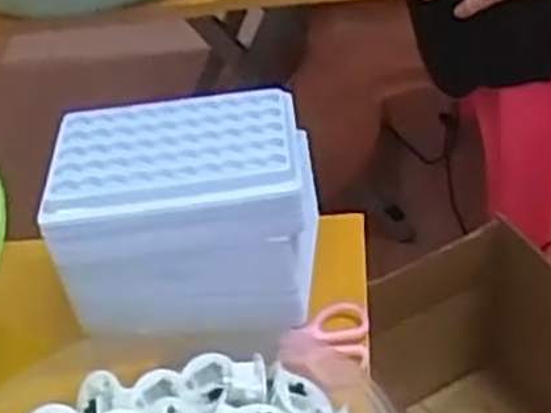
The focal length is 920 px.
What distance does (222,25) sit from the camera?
3.391 feet

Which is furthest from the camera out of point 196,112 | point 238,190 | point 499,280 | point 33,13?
point 499,280

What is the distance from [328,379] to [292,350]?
0.107 ft

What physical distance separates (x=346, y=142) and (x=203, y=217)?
58.1 cm

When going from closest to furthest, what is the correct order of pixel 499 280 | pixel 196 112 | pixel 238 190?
1. pixel 238 190
2. pixel 196 112
3. pixel 499 280

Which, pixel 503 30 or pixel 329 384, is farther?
pixel 503 30

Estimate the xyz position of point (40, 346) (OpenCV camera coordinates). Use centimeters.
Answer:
(-16.2, 9.9, 69.5)

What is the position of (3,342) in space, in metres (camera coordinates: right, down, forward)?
(-0.185, 0.094, 0.688)

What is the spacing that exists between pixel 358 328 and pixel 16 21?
0.484m

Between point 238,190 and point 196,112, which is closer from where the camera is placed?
point 238,190

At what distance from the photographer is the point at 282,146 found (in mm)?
492

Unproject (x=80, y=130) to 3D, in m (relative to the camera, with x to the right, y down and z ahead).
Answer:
(-0.103, -0.041, 0.527)

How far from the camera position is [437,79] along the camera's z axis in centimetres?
96.6

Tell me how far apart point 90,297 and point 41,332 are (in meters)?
0.185

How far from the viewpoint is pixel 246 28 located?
101.3cm

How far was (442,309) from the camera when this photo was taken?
1.000 metres

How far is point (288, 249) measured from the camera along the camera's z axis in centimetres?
49.8

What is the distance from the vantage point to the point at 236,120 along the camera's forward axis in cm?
51.9

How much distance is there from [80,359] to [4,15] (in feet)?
1.323

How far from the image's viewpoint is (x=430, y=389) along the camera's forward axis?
1.073m

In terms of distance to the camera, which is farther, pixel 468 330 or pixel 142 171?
pixel 468 330

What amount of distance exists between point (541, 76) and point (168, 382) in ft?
2.079

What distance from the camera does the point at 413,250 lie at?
1.289 meters
